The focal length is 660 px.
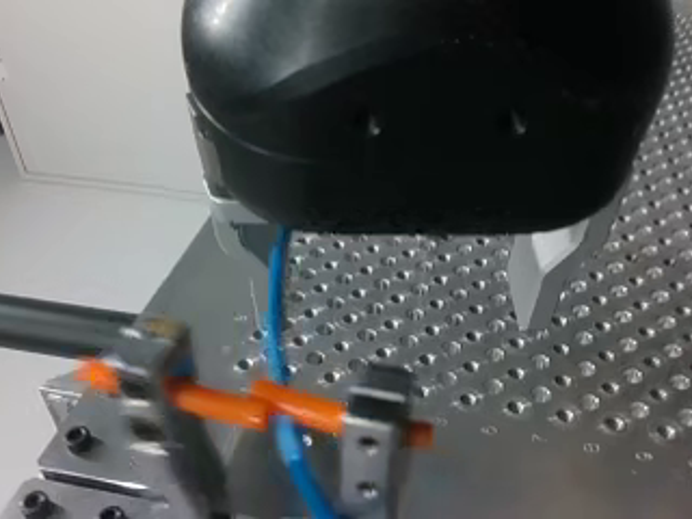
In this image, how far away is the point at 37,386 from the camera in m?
1.210

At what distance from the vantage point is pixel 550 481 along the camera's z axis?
248 millimetres

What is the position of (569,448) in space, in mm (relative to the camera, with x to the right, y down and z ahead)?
(90, 76, 261)

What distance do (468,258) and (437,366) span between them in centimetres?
8.6

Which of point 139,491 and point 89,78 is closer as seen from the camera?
point 139,491

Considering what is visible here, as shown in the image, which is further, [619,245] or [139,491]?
[619,245]

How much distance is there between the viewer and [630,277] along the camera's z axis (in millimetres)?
349

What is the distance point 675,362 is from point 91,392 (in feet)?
0.855

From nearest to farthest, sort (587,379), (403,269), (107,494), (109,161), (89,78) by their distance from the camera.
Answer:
(107,494), (587,379), (403,269), (89,78), (109,161)

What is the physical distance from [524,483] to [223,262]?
19.4cm

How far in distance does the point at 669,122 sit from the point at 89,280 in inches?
48.34

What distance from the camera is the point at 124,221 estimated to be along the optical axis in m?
1.592

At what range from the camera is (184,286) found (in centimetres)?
34.3

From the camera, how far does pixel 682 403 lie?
0.916ft

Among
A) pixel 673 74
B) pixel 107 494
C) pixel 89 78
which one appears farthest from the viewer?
pixel 89 78

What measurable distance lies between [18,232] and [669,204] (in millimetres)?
1507

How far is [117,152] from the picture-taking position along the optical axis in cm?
162.9

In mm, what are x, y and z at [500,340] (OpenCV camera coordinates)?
(74, 39, 311)

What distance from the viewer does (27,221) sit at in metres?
1.596

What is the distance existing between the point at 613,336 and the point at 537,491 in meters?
0.102

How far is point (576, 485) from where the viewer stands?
24.7 centimetres

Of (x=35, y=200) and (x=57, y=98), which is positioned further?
(x=35, y=200)

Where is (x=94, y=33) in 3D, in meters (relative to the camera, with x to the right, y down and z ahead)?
(-0.543, -0.487, 1.445)
